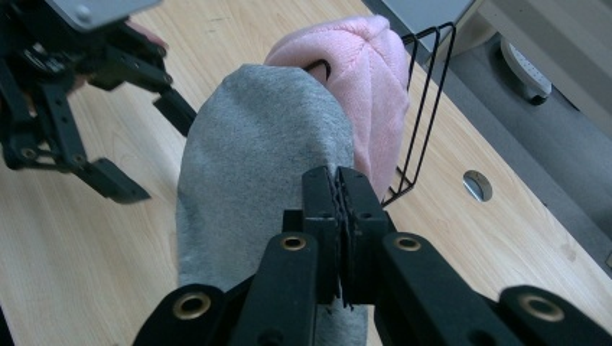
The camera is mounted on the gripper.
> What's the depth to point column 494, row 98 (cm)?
Roughly 156.6 centimetres.
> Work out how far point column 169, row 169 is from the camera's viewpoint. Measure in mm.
Roughly 333 millimetres.
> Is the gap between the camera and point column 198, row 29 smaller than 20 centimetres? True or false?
False.
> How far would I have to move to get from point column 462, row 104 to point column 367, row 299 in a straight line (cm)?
Roughly 162.4 centimetres.
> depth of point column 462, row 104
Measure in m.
Roughly 1.482 metres.
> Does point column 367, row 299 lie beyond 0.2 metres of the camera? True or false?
False.
